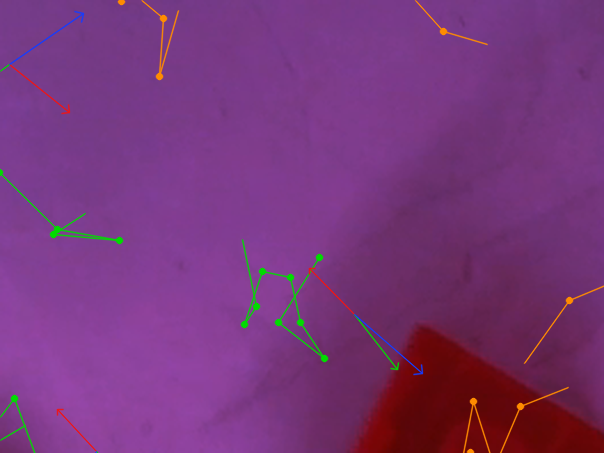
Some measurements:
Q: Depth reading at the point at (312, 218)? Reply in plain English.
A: Its depth is about 117 millimeters.
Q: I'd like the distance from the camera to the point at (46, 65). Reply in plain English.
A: The camera is 122 millimeters from the point at (46, 65).
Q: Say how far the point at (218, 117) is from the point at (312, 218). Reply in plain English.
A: I'd say 17 millimeters.
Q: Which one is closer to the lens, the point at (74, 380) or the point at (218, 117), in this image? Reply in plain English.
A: Looks like the point at (218, 117).
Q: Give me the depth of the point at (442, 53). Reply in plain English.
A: 104 millimeters, roughly.
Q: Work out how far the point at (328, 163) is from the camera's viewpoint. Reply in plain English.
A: 114 millimeters.
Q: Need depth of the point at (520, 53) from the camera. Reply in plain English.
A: The depth is 101 millimeters.
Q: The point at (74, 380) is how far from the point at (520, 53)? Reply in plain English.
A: Best guess: 82 millimeters.
